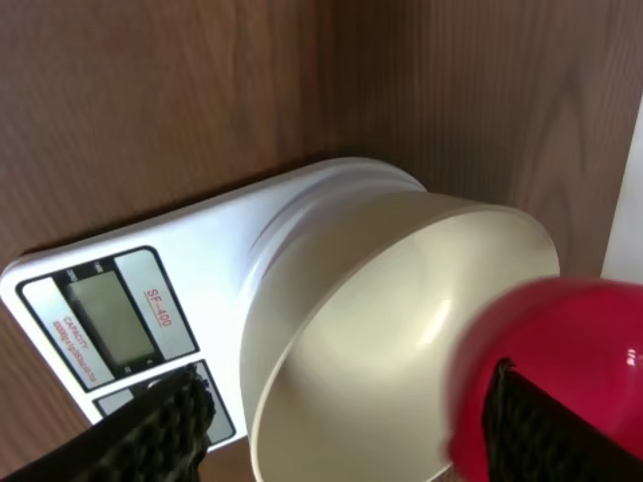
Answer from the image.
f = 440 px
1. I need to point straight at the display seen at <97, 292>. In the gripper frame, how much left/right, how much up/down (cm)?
10.9 centimeters left, 3.0 centimeters down
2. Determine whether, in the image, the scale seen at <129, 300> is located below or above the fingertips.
above
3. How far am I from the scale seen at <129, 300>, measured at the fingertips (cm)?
14.1 centimeters
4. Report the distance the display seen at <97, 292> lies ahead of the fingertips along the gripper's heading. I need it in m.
0.088 meters
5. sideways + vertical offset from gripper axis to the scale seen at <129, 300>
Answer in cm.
9.9 centimeters left, 3.8 centimeters down
